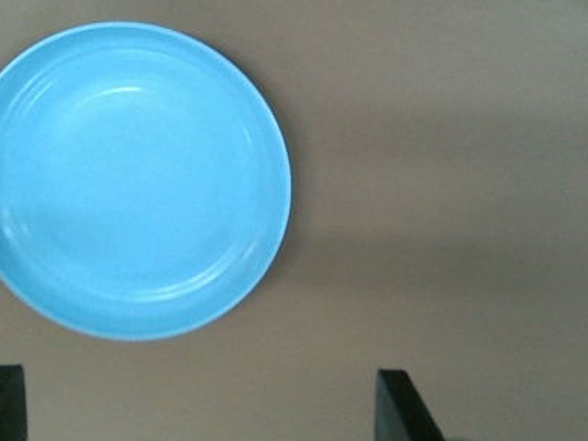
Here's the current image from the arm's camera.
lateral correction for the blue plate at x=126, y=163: left: 6.2 centimetres
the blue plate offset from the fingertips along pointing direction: 21.7 centimetres
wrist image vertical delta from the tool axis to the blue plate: up: 3.7 centimetres
